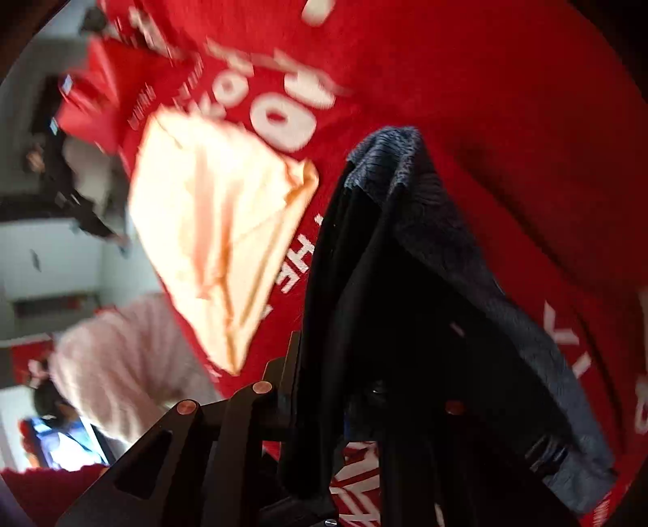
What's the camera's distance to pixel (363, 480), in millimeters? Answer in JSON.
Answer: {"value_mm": 238}
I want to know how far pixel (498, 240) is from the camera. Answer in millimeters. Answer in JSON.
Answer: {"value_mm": 178}
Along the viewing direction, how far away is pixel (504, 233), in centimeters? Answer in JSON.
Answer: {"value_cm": 17.4}
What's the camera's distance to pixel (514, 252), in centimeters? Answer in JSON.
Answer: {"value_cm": 16.9}
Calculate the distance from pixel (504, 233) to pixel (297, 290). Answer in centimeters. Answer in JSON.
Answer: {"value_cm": 22.2}
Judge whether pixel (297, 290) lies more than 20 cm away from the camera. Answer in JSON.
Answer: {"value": true}
